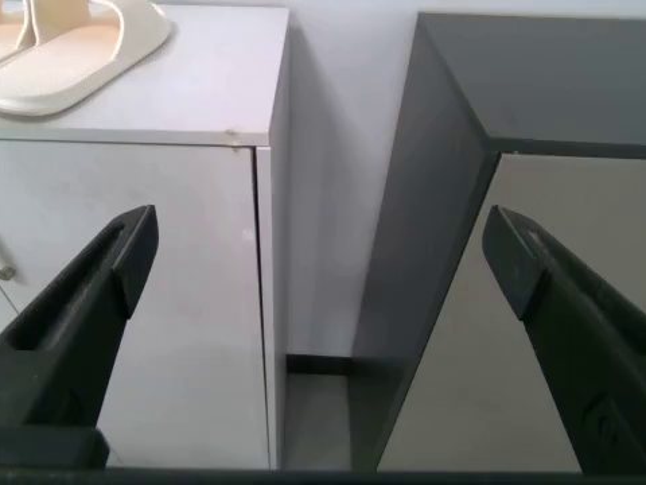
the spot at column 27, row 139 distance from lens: 33.1cm
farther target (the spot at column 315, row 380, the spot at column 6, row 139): the spot at column 315, row 380
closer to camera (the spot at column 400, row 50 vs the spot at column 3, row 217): the spot at column 3, row 217
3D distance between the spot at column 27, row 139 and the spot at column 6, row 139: 1.7cm
